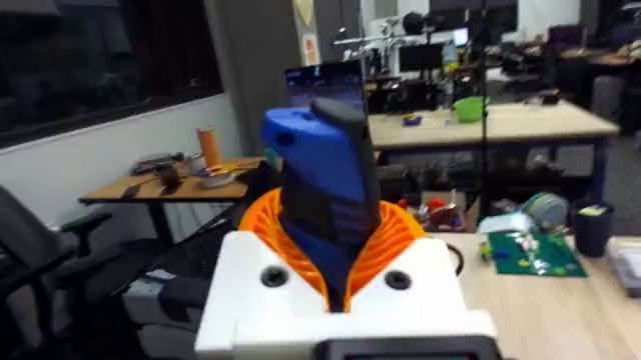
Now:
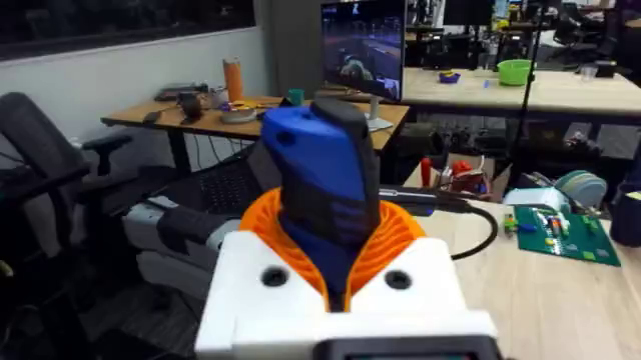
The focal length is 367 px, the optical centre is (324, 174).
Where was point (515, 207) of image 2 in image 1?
[488, 235]
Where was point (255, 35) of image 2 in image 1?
[226, 101]
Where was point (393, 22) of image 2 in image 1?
[352, 80]
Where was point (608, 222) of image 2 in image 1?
[572, 237]
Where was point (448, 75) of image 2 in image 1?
[411, 118]
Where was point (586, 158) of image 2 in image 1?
[549, 179]
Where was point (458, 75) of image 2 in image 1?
[420, 117]
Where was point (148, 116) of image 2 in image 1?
[127, 191]
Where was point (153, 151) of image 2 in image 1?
[134, 226]
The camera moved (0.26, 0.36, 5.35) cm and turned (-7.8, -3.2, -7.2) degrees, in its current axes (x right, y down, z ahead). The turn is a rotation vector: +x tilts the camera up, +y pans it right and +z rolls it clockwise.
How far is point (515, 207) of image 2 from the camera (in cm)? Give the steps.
Same point in image 1: (488, 235)
Lens distortion: small
Without the rotation = (488, 235) rotated by (7.8, 3.2, 7.2) degrees = (504, 207)
Shift in x = 504 - 515 = -11 px
Pixels from centre = 504 - 324 = 180 px
Depth = (focal length * move right - pixels from centre * move ahead) / shift = (367 * 0.26 - 180 * 5.35) / (-11) = (95.42 - 963) / (-11) = -867.58 / (-11) = 78.9 cm
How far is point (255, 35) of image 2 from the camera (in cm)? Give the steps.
Same point in image 1: (226, 101)
Lens distortion: small
Without the rotation = (226, 101) rotated by (7.8, 3.2, 7.2) degrees = (258, 38)
Shift in x = 258 - 255 = 3 px, too small to triangulate
Depth by eye ≈ 329.9 cm
